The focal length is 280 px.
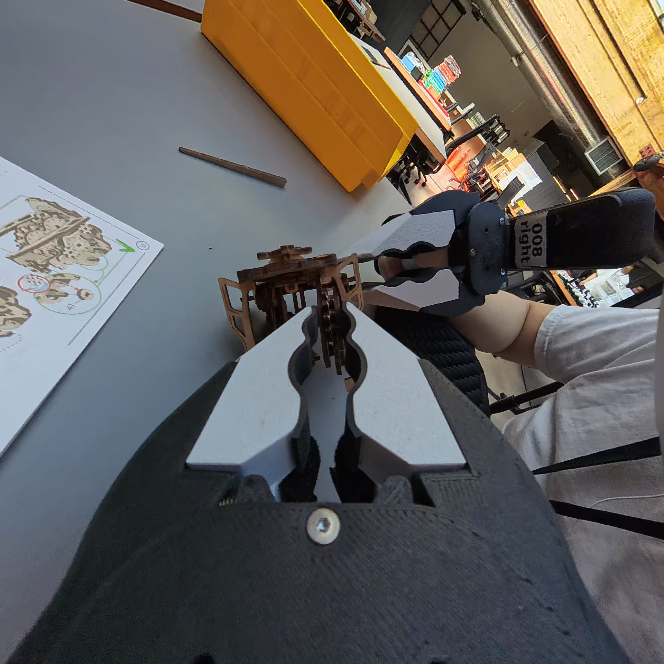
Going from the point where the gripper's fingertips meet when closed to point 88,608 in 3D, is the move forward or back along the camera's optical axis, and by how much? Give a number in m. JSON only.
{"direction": "back", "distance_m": 0.111}

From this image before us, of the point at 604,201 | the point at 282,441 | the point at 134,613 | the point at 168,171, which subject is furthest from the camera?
the point at 168,171

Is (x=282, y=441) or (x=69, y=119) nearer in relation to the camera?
(x=282, y=441)

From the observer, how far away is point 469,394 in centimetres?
30.5

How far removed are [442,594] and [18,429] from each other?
0.461 ft

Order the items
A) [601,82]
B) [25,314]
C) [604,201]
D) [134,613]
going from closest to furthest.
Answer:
[134,613], [25,314], [604,201], [601,82]

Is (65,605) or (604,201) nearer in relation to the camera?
(65,605)

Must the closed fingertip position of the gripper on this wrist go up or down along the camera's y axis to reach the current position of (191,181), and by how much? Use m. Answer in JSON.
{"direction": "up", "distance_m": 0.102}

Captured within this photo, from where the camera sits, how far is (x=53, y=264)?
5.19 inches

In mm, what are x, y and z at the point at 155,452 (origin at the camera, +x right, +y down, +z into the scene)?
(-43, 29, 67)

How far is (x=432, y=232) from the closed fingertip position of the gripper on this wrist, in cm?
10.2

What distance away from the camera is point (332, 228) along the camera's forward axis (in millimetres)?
327

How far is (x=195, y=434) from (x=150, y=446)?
1.0cm

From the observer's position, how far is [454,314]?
220 mm

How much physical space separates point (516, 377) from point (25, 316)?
3413 mm

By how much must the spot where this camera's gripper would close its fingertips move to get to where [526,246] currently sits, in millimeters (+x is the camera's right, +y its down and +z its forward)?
(154, -53, 67)

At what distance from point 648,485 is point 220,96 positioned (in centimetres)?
55.9

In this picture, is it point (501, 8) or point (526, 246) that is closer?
point (526, 246)

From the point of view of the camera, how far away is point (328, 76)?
0.326 meters

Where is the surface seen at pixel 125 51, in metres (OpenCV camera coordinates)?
(-0.177, -0.240, 0.238)

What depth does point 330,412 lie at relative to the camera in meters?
0.196

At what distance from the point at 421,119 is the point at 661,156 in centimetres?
606.4

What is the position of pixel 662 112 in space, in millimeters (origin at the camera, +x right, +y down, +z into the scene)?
(5642, -3741, 4756)

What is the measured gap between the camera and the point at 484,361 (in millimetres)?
2535

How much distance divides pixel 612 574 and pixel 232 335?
1.178 ft

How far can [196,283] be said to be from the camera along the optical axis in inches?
6.95

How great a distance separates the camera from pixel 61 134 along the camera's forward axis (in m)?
0.166
